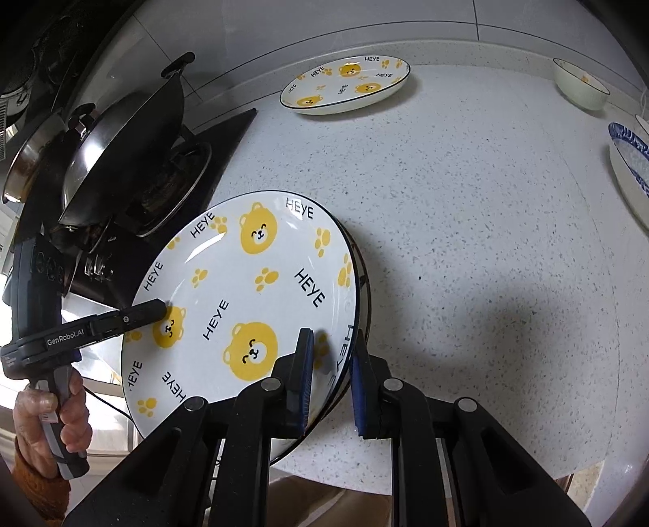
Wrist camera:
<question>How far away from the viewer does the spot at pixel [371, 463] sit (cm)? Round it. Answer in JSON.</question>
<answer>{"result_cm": 12}</answer>
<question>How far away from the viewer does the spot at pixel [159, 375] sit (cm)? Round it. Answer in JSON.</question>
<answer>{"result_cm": 16}</answer>
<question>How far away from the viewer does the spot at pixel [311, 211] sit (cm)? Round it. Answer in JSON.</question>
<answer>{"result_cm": 15}</answer>
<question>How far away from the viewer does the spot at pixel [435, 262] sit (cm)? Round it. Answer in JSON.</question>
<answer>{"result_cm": 17}</answer>
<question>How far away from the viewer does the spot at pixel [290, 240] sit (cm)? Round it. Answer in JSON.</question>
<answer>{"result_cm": 16}</answer>
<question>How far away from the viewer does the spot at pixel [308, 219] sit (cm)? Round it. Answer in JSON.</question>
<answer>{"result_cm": 15}</answer>
